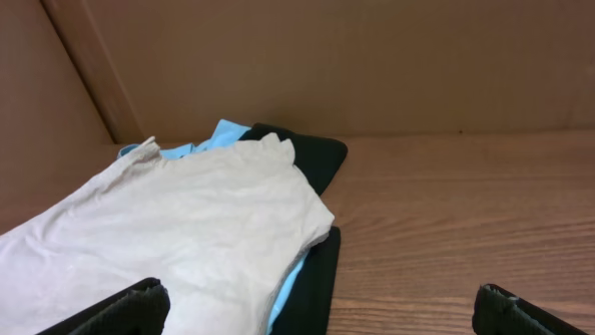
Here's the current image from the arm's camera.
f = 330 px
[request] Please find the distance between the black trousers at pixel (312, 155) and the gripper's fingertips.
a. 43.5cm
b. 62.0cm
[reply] a
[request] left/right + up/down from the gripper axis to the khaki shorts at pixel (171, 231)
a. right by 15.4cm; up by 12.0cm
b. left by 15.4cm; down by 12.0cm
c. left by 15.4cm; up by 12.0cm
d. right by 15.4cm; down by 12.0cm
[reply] b
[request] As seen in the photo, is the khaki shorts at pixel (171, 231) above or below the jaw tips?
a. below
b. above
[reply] b
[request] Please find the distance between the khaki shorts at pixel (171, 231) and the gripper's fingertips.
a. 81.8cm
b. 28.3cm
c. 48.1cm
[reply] b
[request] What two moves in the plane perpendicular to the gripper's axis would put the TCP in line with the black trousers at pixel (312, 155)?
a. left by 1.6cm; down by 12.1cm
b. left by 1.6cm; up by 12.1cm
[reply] a
